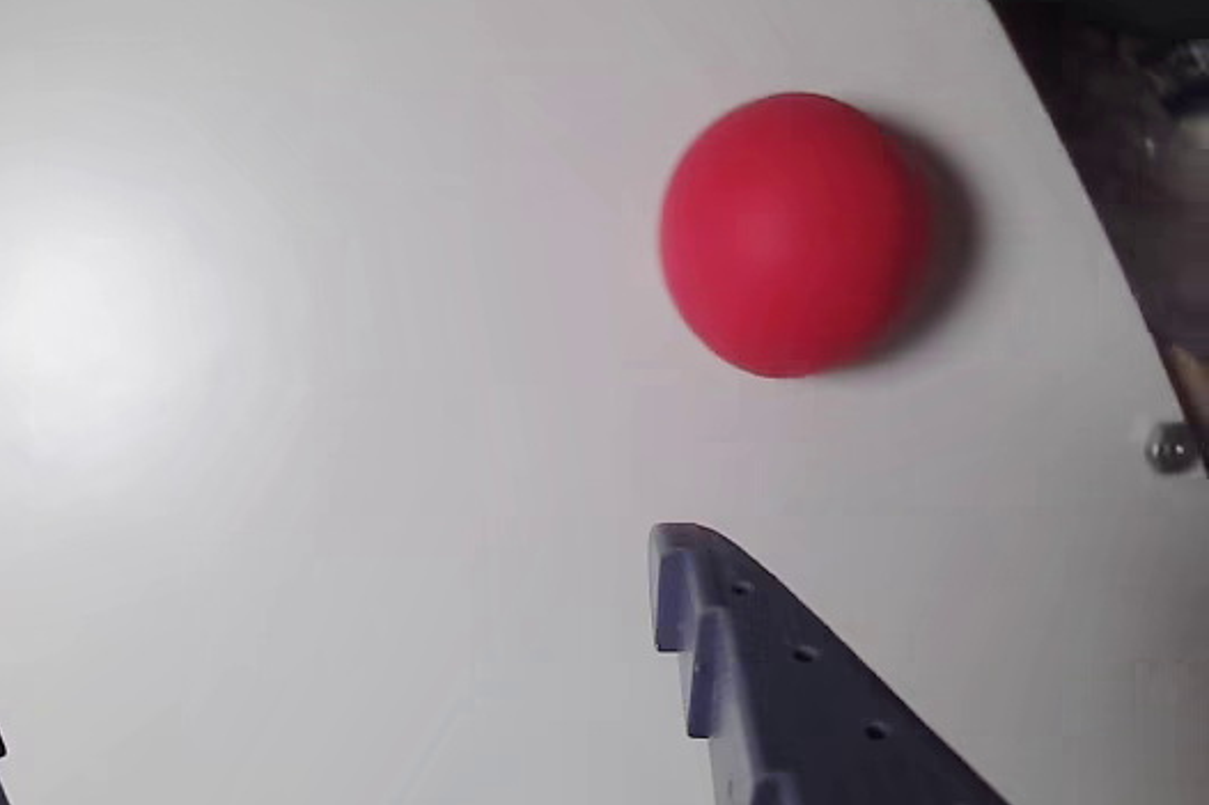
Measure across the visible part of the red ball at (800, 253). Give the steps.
Physical size: about 5.8 cm
Endpoints: (800, 95), (800, 377)
Size in the image = 377 - 95 = 282 px
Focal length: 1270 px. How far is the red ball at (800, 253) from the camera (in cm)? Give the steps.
Depth = focal length * physical size / size in the image = 1270 * 5.8 / 282 = 26.1 cm
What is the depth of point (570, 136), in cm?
30.2
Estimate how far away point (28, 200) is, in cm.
30.3
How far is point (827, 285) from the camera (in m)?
0.241
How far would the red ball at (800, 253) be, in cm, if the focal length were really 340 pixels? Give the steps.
Depth = focal length * physical size / size in the image = 340 * 5.8 / 282 = 7.0 cm
